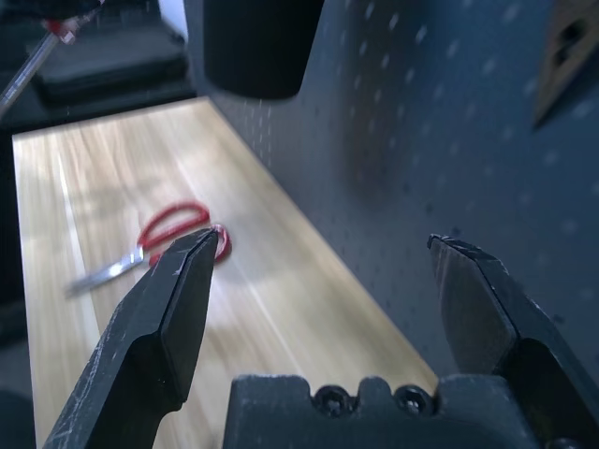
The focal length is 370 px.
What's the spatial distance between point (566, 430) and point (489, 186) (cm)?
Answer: 16.5 centimeters.
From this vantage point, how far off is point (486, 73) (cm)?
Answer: 19.0 centimeters.
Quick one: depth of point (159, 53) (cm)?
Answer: 88.8 centimeters.
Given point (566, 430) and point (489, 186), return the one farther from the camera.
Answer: Point (489, 186).
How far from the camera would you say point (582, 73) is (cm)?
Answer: 15.4 centimeters.
